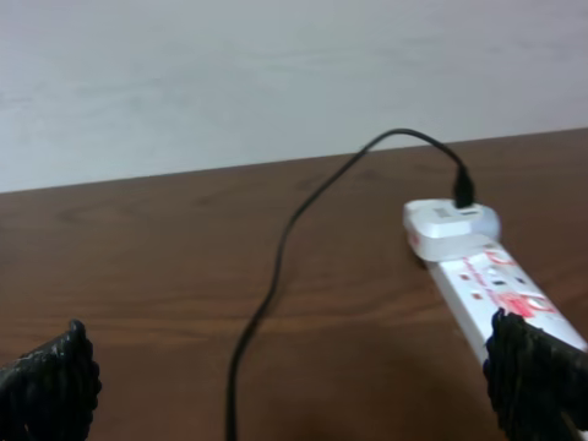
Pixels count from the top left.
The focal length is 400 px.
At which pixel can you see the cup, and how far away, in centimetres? This photo doesn't show any cup.
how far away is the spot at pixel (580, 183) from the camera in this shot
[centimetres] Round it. 47 centimeters
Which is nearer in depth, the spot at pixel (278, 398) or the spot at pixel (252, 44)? The spot at pixel (278, 398)
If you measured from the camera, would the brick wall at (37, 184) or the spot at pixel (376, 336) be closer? I can't answer that: there isn't a brick wall in the photo.
